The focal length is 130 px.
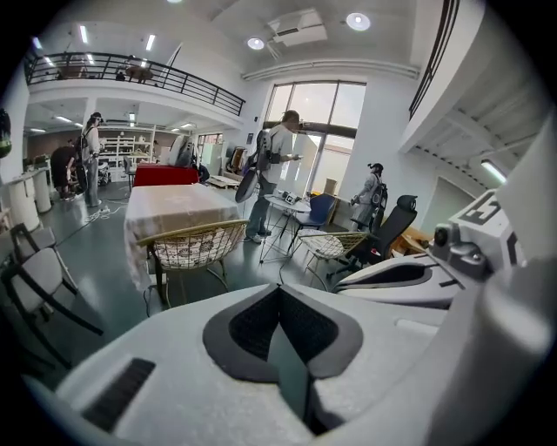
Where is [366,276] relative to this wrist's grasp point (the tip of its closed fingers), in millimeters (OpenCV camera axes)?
(80, 3, 0)

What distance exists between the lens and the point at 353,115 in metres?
2.880

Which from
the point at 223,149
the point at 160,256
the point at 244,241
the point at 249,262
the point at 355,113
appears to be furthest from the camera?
the point at 223,149

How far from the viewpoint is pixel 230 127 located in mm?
4494

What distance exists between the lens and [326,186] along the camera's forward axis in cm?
336.1

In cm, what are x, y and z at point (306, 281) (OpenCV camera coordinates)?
(29.5, 64.6, 127.7)

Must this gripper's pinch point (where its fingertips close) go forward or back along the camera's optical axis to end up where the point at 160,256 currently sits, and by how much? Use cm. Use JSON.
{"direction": "forward", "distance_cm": 35.7}

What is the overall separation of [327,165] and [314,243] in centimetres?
342.9

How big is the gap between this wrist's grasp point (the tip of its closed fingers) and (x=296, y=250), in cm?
172.6

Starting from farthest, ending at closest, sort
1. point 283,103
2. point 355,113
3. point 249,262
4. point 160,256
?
point 283,103 → point 355,113 → point 249,262 → point 160,256

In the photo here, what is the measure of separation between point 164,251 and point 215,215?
33.5cm

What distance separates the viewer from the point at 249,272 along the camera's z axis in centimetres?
121.6

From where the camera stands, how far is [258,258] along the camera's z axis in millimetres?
1452

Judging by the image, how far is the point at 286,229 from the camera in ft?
7.028

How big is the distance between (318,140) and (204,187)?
148.74 inches

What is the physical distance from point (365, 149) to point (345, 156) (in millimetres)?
612

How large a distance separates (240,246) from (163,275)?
897 mm

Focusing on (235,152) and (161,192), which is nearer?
(161,192)

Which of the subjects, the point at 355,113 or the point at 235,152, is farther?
the point at 235,152

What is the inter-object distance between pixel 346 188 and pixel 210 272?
3.504 metres

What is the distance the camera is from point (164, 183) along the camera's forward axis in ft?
3.824

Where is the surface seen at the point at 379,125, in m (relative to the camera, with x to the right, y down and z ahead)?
(2.584, -2.397, 2.417)

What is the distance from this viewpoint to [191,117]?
338.5 cm

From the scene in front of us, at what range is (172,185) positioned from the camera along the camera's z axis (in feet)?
3.041

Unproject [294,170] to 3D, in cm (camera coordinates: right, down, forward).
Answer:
(38.7, -118.9, 302.5)

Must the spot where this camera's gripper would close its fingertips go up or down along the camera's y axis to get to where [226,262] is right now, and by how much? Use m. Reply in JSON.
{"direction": "down", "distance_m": 0.381}

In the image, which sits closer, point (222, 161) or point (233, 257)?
point (233, 257)
